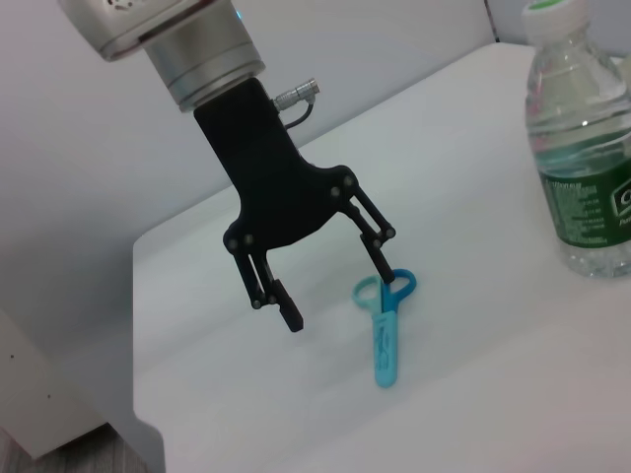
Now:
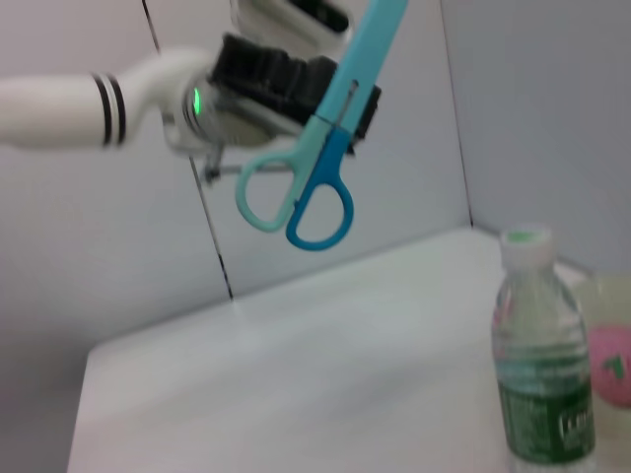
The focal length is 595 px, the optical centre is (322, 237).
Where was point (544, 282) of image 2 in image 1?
[579, 50]
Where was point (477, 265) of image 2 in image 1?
[505, 78]
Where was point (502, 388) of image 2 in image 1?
[544, 178]
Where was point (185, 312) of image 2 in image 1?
[216, 190]
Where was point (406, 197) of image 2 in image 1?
[418, 22]
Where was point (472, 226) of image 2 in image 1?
[498, 42]
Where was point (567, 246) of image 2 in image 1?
[600, 34]
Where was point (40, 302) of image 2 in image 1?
[73, 205]
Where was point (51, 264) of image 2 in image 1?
[72, 166]
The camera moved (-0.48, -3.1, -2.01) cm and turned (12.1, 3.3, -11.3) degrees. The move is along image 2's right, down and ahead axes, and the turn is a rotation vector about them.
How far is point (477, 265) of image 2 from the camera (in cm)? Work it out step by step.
Match in image 1: (505, 78)
Lens distortion: small
With the camera's turn undone = (505, 78) rotated by (-12.1, -3.3, 11.3) degrees = (478, 242)
Disparity in y = 242 - 265 = -23 px
Pixels from centre = 242 - 237 = 5 px
Depth = (focal length * move down - pixels from centre * move ahead) / disparity = (595 * (-3.1) - 5 * (-2.01)) / (-23) = (-1844.5 - (-10.05)) / (-23) = -1834.45 / (-23) = 79.8 cm
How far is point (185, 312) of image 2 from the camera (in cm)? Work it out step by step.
Match in image 1: (216, 190)
Lens distortion: small
With the camera's turn undone = (216, 190) rotated by (-12.1, -3.3, 11.3) degrees = (179, 292)
Disparity in y = 292 - 312 = -20 px
Pixels from centre = 292 - 237 = 55 px
Depth = (focal length * move down - pixels from centre * move ahead) / disparity = (595 * (-3.1) - 55 * (-2.01)) / (-20) = (-1844.5 - (-110.55)) / (-20) = -1733.95 / (-20) = 86.7 cm
